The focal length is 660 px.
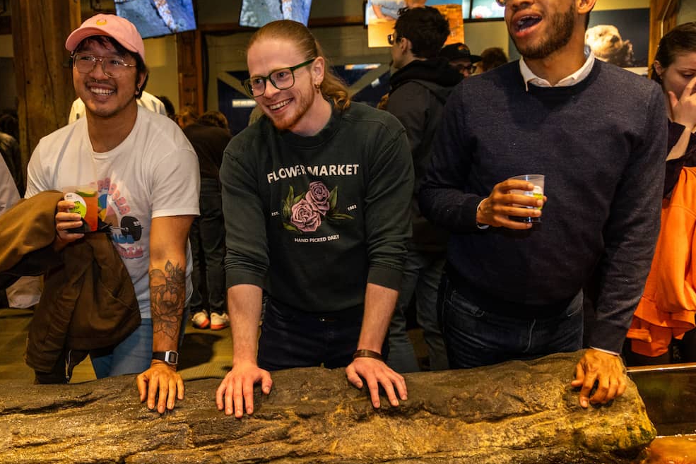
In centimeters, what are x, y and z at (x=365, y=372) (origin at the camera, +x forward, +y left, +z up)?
(203, -5, -43)

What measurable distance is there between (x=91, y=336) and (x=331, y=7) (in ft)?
33.4

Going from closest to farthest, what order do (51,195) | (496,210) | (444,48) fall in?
(496,210), (51,195), (444,48)

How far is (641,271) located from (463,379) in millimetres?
637

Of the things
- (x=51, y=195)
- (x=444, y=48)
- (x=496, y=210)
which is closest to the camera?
(x=496, y=210)

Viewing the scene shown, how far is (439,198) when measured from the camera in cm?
208

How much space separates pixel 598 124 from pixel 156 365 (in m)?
1.54

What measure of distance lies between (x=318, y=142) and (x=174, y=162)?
508mm

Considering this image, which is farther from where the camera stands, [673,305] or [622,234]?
[673,305]

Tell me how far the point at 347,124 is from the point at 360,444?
1.00 m

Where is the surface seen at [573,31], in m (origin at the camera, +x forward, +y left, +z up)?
(1.93, -0.65, 0.58)

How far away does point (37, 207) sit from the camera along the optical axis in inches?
82.4

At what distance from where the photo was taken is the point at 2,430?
1985mm

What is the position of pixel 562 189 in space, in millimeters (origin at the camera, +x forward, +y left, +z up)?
(1913, -616, 123)

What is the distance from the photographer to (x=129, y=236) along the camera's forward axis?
227 cm

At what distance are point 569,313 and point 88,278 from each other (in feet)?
5.34

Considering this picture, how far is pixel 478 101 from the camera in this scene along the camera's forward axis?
2024mm

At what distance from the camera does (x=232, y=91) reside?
39.2 ft

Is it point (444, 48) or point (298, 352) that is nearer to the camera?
point (298, 352)

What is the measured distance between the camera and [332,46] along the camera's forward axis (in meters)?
11.7

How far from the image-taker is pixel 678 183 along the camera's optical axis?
251cm

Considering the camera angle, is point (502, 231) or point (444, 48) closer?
point (502, 231)

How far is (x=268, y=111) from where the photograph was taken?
203 cm
